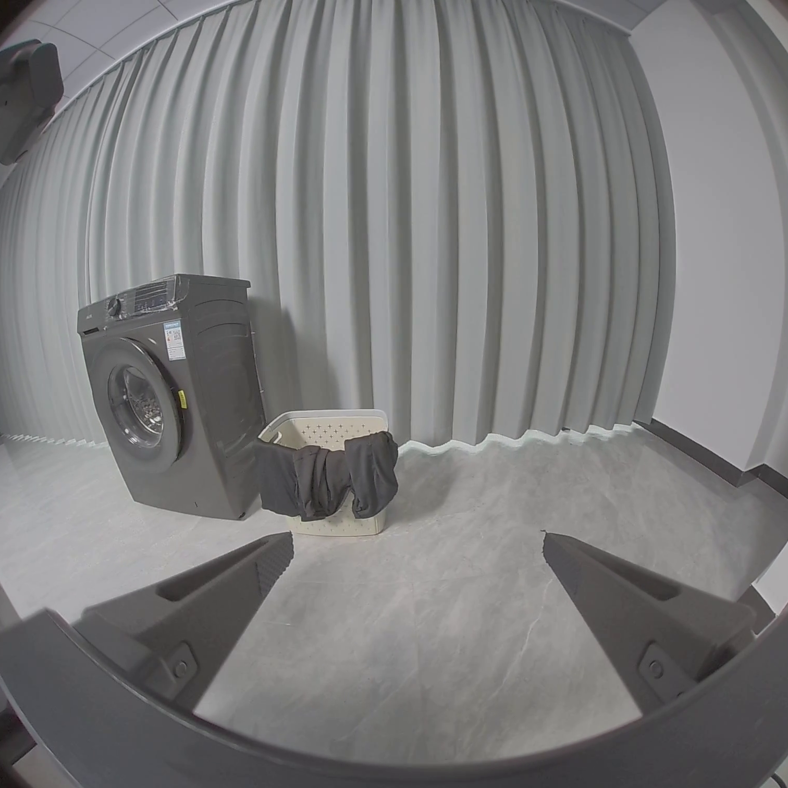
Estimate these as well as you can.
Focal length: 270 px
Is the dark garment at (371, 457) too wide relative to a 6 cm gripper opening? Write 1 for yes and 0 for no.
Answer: 1
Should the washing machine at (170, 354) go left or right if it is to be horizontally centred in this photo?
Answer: right
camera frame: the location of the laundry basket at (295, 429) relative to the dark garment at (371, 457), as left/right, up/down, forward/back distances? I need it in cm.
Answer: left by 31.8 / up by 3.9 / forward by 24.8
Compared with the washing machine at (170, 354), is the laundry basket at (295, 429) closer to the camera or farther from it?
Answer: farther
